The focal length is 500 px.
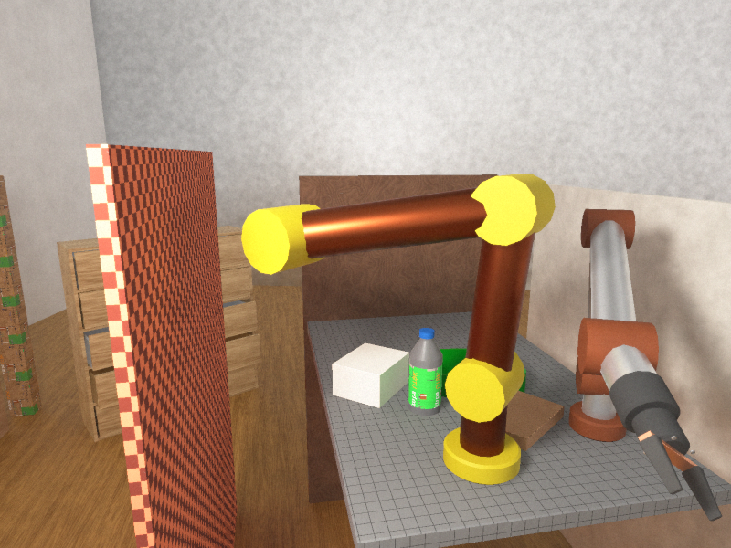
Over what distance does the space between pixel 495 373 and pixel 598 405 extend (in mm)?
298

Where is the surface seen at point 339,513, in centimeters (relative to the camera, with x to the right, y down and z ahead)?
(-8.7, 80.4, 166.5)

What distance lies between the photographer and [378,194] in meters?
1.512

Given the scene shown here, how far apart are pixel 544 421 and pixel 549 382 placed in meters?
0.236

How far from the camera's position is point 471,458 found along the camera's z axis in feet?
2.613

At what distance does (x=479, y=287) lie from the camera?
754mm

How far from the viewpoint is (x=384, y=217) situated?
71.9cm

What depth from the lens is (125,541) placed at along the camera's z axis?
1.546 meters

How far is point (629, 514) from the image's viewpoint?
75.1cm

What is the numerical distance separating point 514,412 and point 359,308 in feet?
2.336

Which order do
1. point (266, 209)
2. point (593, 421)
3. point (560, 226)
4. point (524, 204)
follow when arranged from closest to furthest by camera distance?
point (524, 204)
point (266, 209)
point (593, 421)
point (560, 226)

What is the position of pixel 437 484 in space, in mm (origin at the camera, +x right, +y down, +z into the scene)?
(114, 335, 789)

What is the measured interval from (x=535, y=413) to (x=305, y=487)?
1.120 m

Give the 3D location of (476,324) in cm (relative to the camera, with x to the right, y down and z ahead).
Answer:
(17.1, 7.8, 76.6)

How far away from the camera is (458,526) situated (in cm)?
70.0

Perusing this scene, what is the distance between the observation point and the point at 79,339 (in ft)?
6.561

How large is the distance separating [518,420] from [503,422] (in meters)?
0.150

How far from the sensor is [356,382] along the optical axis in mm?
1043

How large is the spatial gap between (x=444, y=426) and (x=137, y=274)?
0.636 meters

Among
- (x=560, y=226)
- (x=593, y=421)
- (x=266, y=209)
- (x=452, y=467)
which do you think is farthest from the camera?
(x=560, y=226)

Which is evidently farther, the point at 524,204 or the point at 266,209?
the point at 266,209

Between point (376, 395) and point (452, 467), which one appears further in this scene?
point (376, 395)
